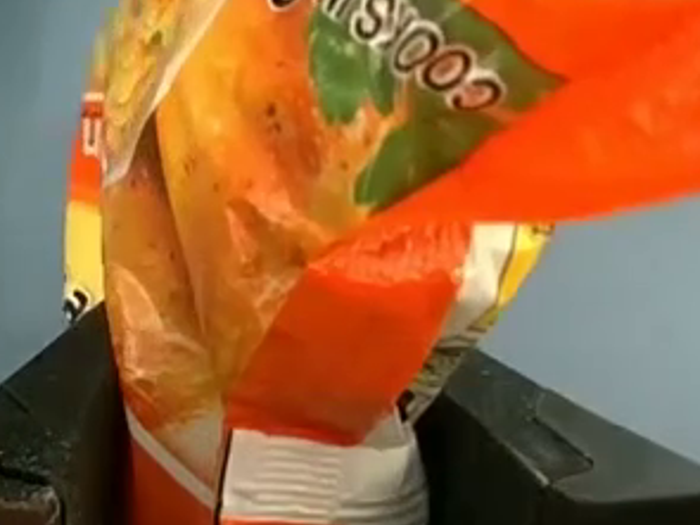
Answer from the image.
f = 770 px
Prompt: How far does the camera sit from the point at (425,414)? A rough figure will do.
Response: 3 inches.

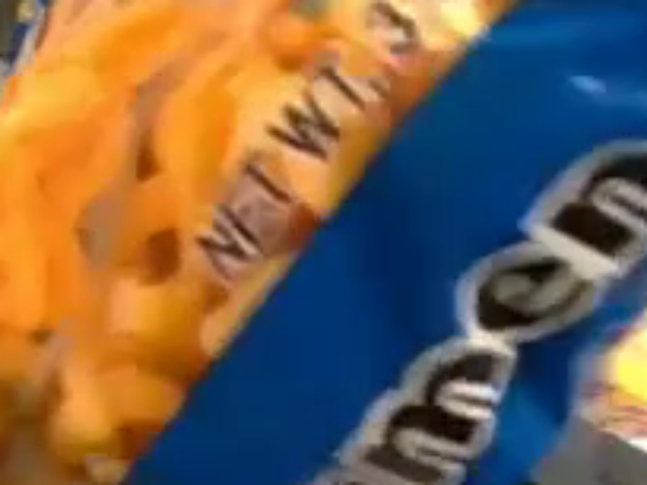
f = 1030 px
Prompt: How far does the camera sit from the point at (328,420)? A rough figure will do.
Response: 3 inches.

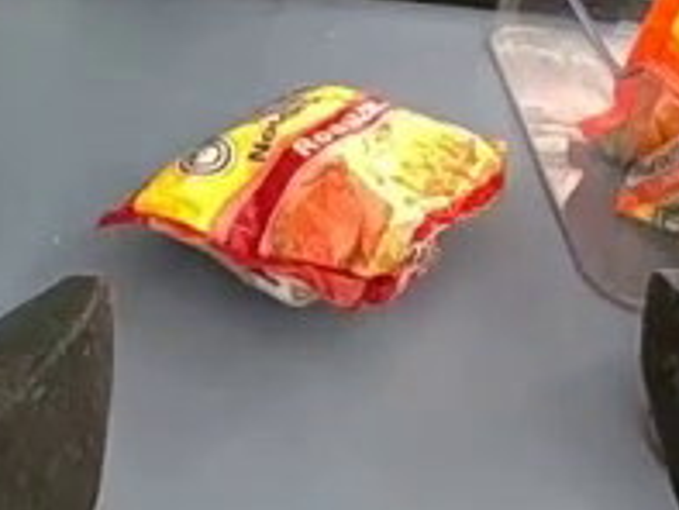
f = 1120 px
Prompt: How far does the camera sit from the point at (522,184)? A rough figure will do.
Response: 20 inches.

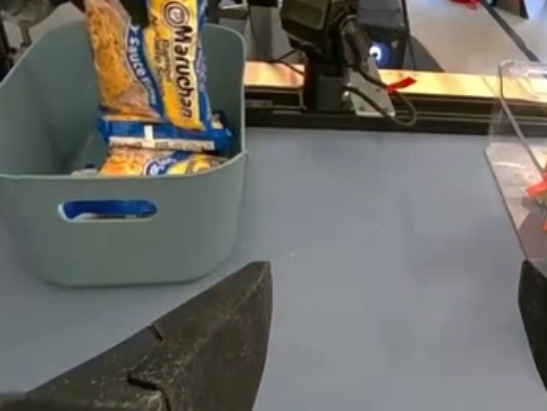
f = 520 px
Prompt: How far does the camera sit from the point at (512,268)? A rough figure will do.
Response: 17 inches.

